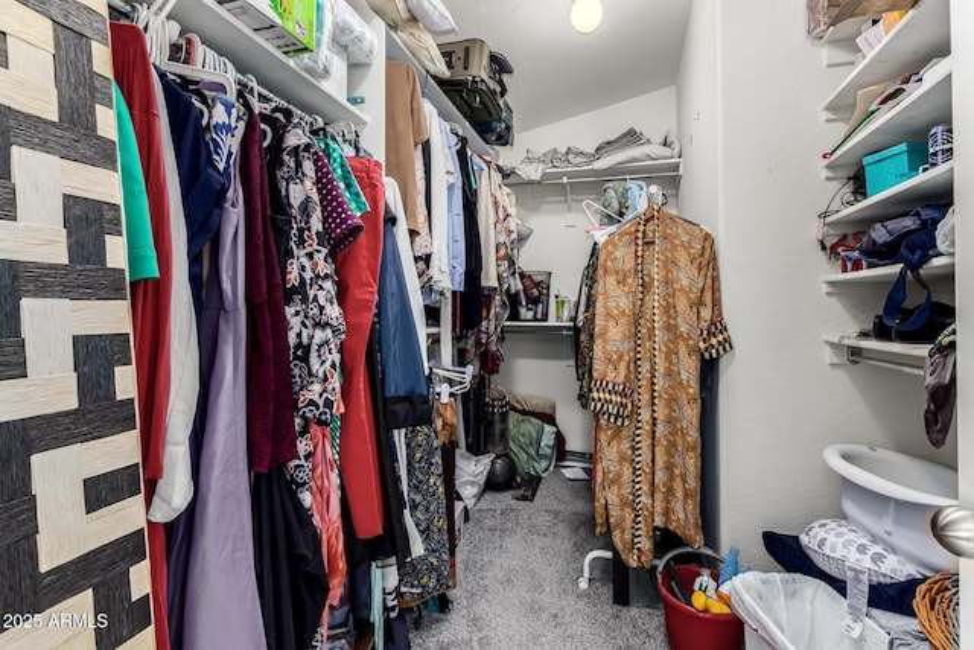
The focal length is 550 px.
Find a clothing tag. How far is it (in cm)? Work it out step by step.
Location: (856, 599)
Edge pixels: (854, 638), (857, 567)
Span in pixels = √((857 − 854)² + (638 − 567)²) = 71 px
Actual span ≈ 16.7 cm
Depth = focal length × actual span ÷ span in pixels = 550 × 16.7 ÷ 71 = 129.4 cm
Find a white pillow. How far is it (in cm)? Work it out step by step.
Location: (854, 550)
Edge pixels: (801, 535), (924, 576)
Span in pixels = √((924 − 801)² + (576 − 535)²) = 130 px
Actual span ≈ 35.2 cm
Depth = focal length × actual span ÷ span in pixels = 550 × 35.2 ÷ 130 = 148.9 cm
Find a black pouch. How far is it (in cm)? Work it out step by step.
Location: (919, 332)
Edge pixels: (872, 334), (954, 315)
Span in pixels = √((954 − 872)² + (334 − 315)²) = 84 px
Actual span ≈ 20.8 cm
Depth = focal length × actual span ÷ span in pixels = 550 × 20.8 ÷ 84 = 136.2 cm
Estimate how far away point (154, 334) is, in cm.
90.0
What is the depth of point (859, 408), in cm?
182.3
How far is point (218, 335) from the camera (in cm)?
101.2
